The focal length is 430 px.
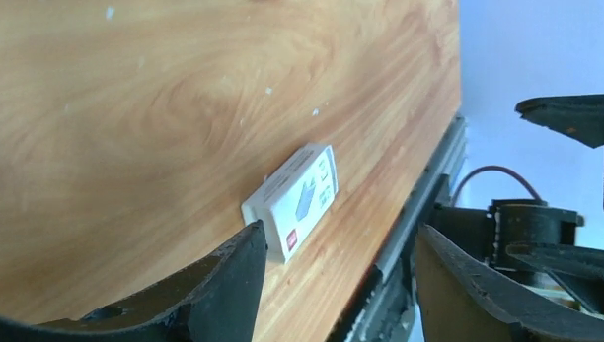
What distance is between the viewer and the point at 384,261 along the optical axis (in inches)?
14.55

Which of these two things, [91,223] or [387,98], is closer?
[91,223]

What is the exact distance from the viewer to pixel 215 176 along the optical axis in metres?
0.171

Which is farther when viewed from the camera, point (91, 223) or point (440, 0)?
point (440, 0)

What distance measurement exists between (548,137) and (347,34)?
553 mm

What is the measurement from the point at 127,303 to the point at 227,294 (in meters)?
0.021

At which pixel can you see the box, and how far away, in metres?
[298, 199], 0.194 metres

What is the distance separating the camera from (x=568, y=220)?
15.95 inches

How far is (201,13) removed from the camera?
0.525 ft

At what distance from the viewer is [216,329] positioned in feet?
0.292

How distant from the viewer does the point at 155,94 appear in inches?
5.66

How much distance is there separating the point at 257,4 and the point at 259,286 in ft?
0.398

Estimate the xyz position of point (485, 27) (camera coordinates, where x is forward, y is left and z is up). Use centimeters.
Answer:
(65.3, -29.0, 22.8)

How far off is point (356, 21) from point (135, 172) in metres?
0.199

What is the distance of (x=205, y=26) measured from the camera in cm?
16.2

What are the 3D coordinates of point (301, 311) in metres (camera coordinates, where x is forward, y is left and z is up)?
(0.237, 0.000, -0.079)

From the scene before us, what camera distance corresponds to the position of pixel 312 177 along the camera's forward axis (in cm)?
20.4

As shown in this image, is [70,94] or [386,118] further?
[386,118]
